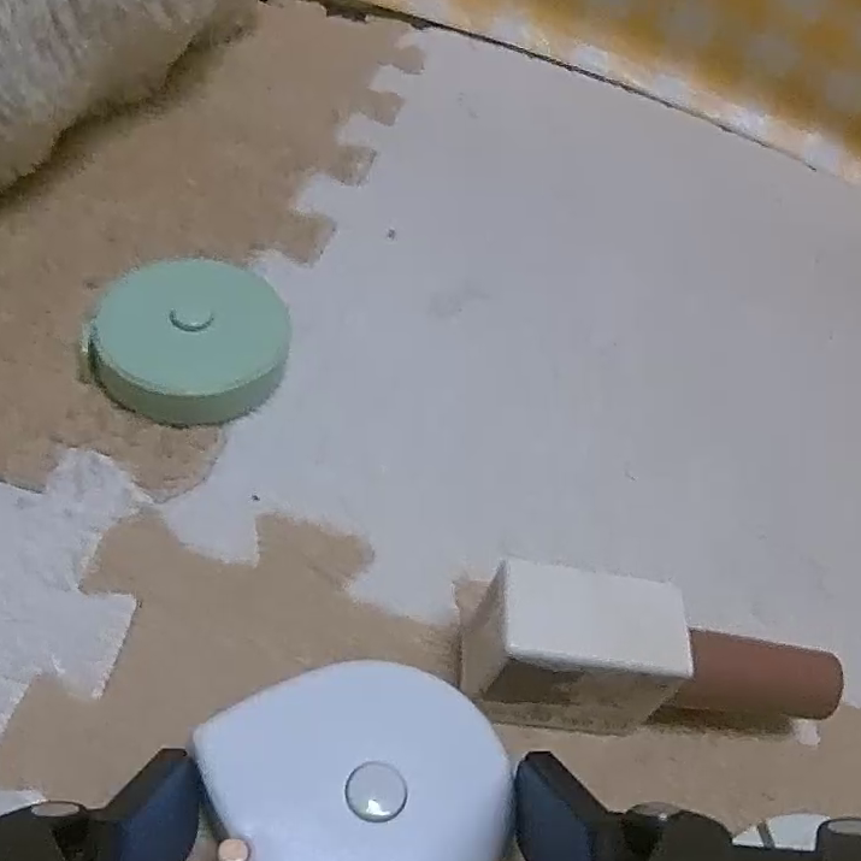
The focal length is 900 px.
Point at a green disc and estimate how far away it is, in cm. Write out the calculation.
Pixel: (188, 342)
Opposite edges: (84, 342), (288, 342)
Apparent size = 288 - 84 = 204 px
Physical size ≈ 4.9 cm
Depth = focal length × physical size / apparent size = 900 × 4.9 / 204 = 21.6 cm
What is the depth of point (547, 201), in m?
0.290
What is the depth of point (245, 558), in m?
0.195
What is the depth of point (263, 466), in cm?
20.8
